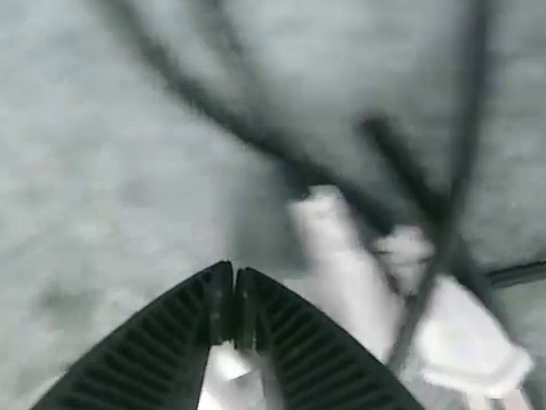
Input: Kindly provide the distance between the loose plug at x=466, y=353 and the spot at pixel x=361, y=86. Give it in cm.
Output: The distance is about 6.5 centimeters.
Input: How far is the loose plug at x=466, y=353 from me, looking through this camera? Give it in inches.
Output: About 4.6 inches from the camera.
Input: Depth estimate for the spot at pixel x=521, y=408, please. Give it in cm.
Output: 14.5 centimeters.
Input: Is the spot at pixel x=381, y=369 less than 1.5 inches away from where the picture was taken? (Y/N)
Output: N
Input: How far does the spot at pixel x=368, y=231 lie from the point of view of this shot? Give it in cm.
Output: Around 12.1 centimeters.
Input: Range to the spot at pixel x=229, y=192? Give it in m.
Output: It's roughly 0.117 meters from the lens.
